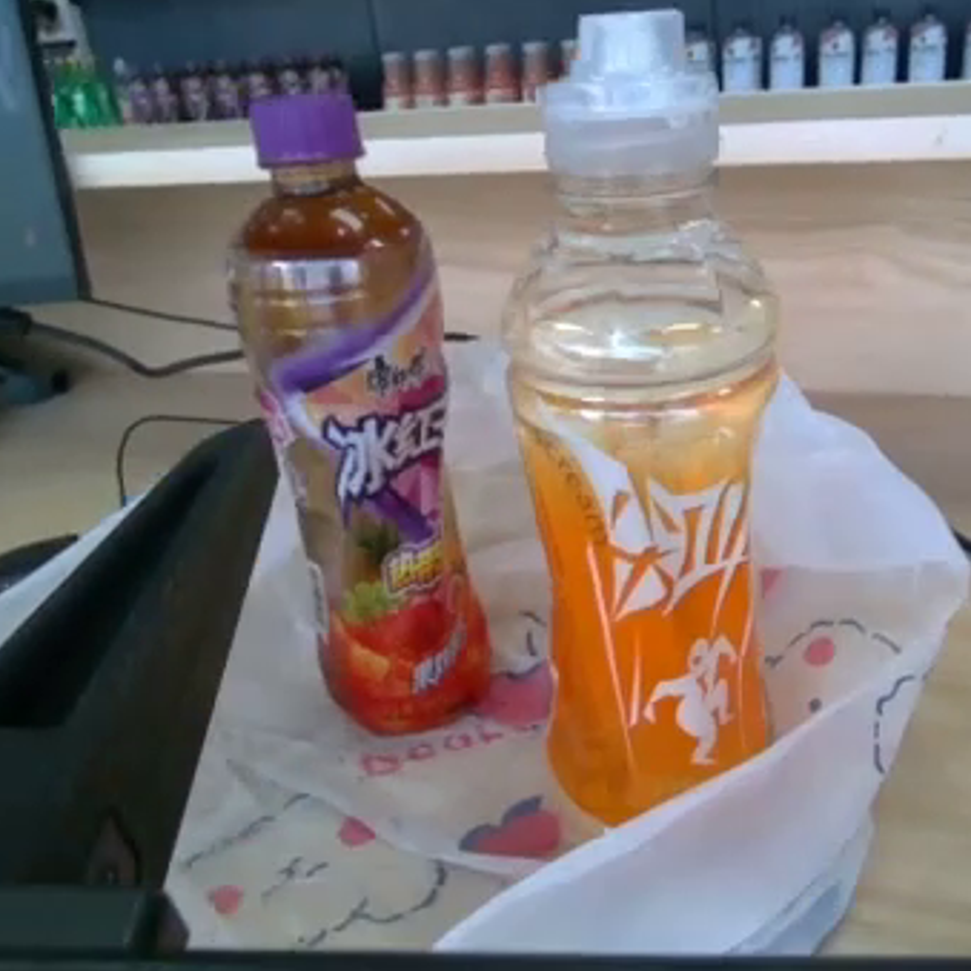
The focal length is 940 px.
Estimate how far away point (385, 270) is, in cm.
27.2
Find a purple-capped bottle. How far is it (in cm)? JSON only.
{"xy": [336, 296], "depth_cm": 26.8}
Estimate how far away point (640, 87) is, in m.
0.195
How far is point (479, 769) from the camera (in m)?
0.330
